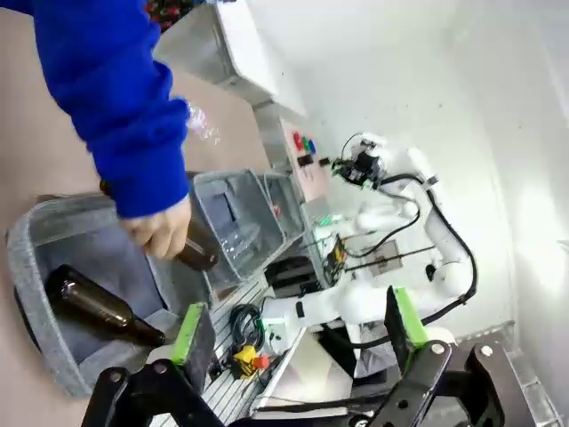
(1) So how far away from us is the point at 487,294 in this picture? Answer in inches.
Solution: approximately 126.4 in
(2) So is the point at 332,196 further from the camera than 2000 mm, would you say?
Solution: yes
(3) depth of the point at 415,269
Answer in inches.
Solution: approximately 125.3 in
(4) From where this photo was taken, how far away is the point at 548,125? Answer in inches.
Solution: approximately 64.3 in
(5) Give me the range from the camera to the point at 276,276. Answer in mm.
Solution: approximately 2426 mm
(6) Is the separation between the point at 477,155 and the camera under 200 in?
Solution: yes
